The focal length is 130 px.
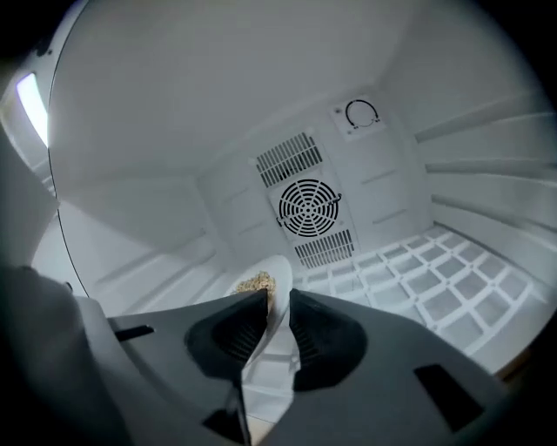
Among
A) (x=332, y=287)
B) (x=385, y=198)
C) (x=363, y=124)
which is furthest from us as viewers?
(x=332, y=287)

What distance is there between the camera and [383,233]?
0.544ft

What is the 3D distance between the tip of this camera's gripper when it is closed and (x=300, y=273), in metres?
0.125

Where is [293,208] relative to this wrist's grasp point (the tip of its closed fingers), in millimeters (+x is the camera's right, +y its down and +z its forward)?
(29, -77, 72)

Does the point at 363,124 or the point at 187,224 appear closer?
the point at 363,124

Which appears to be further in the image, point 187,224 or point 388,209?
point 187,224

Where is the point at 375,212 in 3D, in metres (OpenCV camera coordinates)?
(0.138, -0.018, 0.161)

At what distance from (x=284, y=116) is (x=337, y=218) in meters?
0.156

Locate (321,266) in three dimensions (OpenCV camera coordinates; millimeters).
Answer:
(72, 68, 207)

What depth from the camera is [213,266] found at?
0.205 meters

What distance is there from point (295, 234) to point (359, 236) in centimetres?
9.8

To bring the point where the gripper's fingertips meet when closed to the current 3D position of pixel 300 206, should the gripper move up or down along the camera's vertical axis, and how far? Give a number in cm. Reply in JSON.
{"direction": "up", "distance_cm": 7.8}

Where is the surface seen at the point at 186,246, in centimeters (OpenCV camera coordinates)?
(-13.7, 3.2, 17.3)

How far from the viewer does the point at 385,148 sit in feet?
0.428

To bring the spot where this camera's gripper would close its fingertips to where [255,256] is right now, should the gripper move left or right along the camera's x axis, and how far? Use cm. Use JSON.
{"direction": "left", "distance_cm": 3.3}

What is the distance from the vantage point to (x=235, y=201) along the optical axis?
204 millimetres

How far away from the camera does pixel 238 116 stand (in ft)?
0.399

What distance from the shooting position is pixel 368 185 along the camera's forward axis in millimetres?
153

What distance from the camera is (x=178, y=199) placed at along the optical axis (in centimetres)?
18.0

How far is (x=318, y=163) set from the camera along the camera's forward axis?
6.34 inches

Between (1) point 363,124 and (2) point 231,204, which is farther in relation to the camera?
(2) point 231,204

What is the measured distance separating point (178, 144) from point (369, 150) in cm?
23.4

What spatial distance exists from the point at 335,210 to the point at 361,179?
0.181 ft

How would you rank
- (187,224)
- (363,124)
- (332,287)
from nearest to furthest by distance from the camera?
(363,124) < (187,224) < (332,287)

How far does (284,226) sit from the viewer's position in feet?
0.636

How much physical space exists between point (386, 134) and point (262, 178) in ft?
0.607

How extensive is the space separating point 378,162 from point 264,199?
169 millimetres
